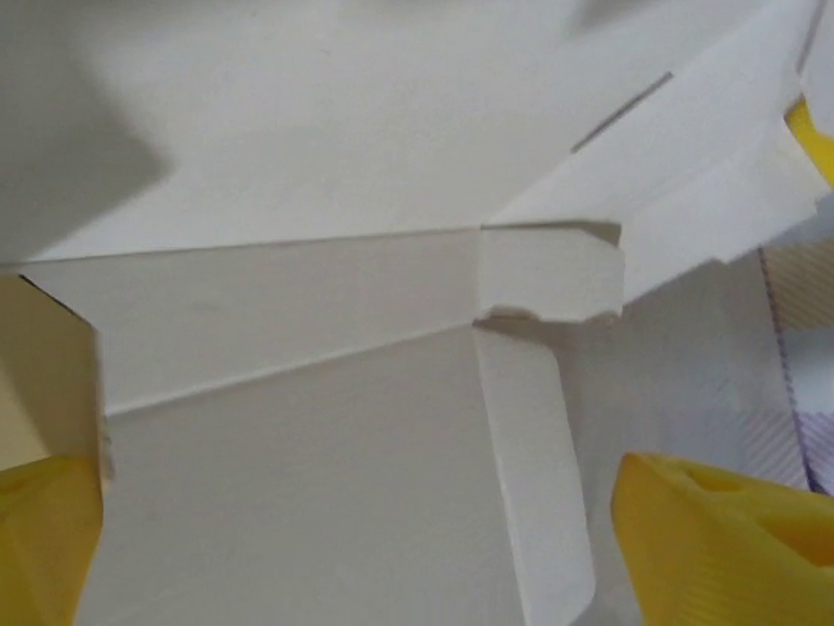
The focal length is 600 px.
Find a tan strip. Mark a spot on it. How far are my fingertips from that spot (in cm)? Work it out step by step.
Where the fingertips would meet: pixel (355, 488), depth ≈ 9.3 cm
Tan strip: pixel (807, 274), depth ≈ 60.5 cm
Ahead = object depth - fingertip depth = 60.5 - 9.3 = 51.2 cm
Right of the fingertips ≈ 46.7 cm
Down from the fingertips ≈ -2.2 cm
Straight-line distance = √(ahead² + right² + down²) = √(51.2² + 46.7² + (-2.2)²) = 69.3 cm
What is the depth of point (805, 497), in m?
0.074
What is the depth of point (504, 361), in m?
0.262
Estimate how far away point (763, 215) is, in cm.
22.1
